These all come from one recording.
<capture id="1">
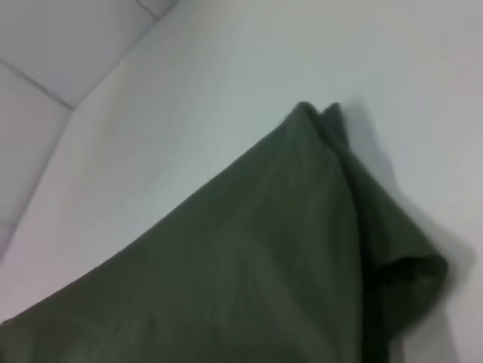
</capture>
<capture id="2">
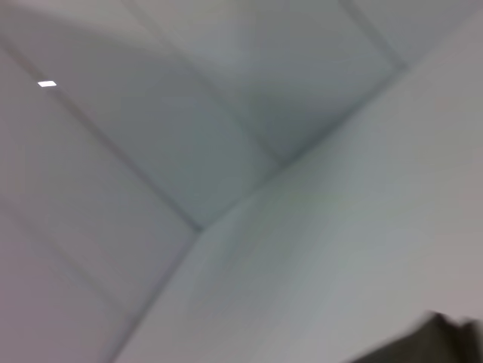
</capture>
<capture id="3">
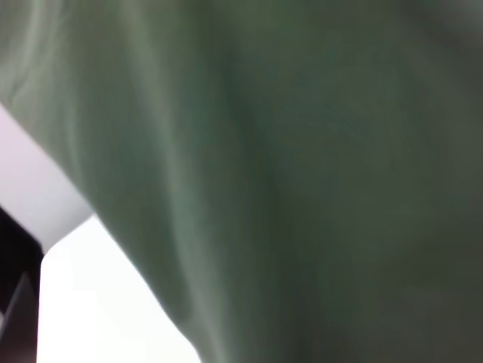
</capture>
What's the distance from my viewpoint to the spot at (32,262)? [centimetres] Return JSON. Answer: {"value_cm": 67.9}
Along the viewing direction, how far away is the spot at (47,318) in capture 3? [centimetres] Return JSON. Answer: {"value_cm": 50.8}
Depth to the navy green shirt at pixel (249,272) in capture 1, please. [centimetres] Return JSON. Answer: {"value_cm": 31.4}
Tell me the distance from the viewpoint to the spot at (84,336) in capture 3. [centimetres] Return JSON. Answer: {"value_cm": 44.5}
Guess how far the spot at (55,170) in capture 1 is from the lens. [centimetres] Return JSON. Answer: {"value_cm": 101.9}
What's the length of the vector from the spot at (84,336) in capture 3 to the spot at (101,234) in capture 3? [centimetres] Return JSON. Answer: {"value_cm": 17.4}
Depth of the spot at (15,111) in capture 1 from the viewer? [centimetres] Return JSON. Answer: {"value_cm": 116.5}
